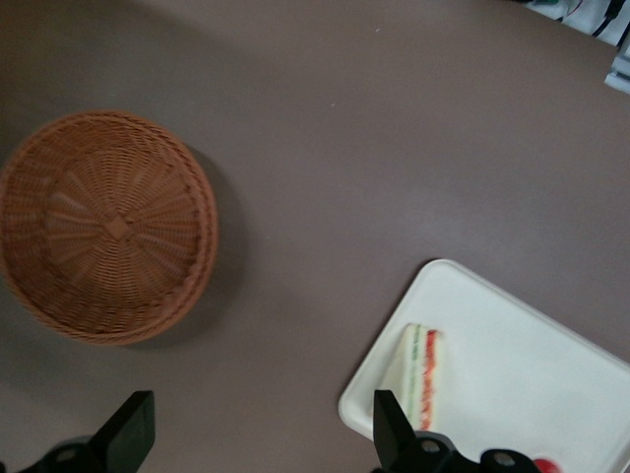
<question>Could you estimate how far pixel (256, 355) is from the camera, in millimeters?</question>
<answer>527</answer>
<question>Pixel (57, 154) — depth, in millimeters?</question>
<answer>491</answer>
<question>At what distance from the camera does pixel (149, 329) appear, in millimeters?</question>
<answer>472</answer>
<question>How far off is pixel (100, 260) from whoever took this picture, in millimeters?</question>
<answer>512</answer>
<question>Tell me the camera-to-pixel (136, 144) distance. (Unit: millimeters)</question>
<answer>496</answer>
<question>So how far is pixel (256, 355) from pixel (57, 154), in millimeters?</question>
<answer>371</answer>
